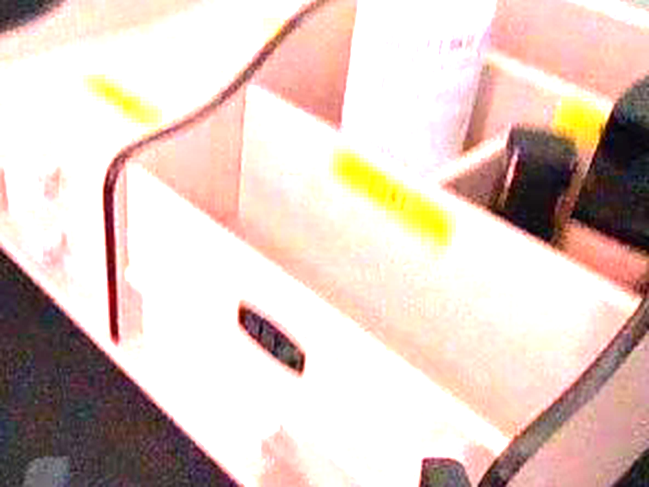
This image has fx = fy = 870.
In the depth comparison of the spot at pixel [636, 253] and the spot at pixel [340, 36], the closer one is the spot at pixel [636, 253].
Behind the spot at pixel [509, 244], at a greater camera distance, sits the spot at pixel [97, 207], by 6.2 centimeters.
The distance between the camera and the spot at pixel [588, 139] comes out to 30.2 centimeters.
